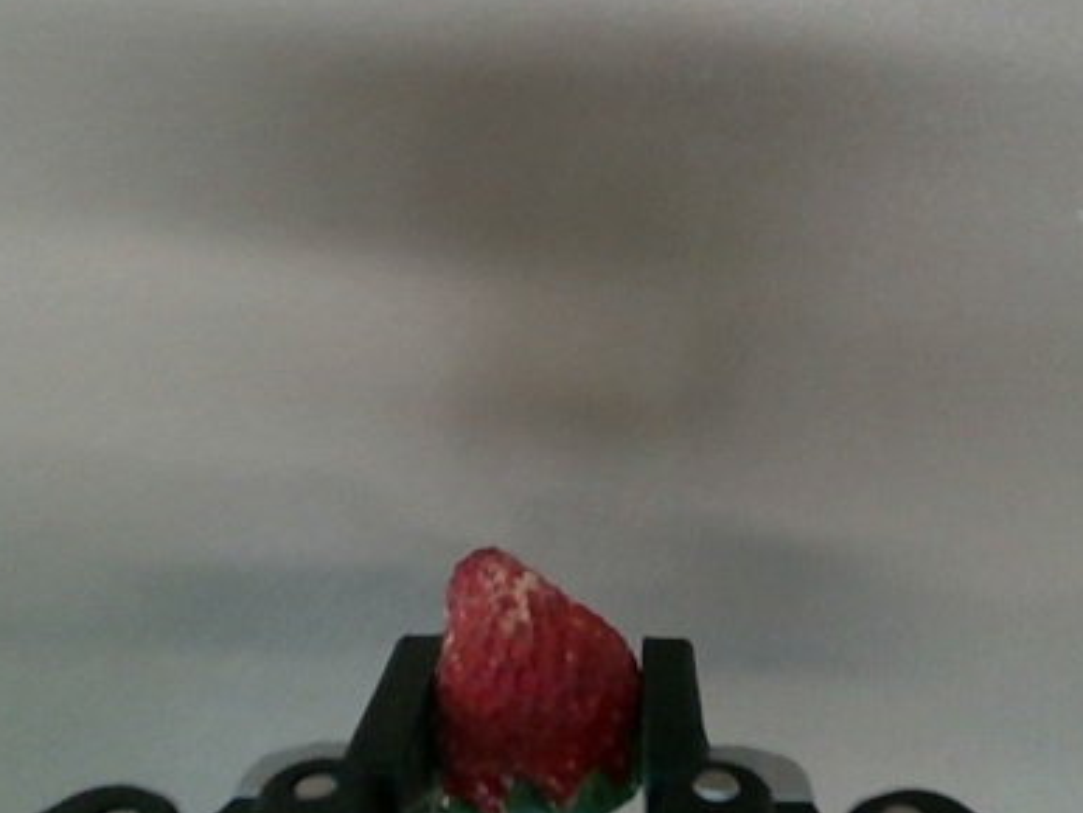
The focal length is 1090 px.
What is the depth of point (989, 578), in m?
0.187
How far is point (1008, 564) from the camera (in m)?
0.186
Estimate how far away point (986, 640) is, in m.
0.193
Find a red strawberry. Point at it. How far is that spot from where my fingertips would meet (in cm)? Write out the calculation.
Where the fingertips would meet: pixel (540, 703), depth ≈ 16.4 cm
Red strawberry: pixel (534, 674), depth ≈ 13.0 cm
Ahead = object depth − fingertip depth = 13.0 − 16.4 = -3.4 cm
Right of the fingertips ≈ 0.1 cm
Down from the fingertips ≈ -1.7 cm
Straight-line distance = √(ahead² + right² + down²) = √((-3.4)² + 0.1² + (-1.7)²) = 3.8 cm
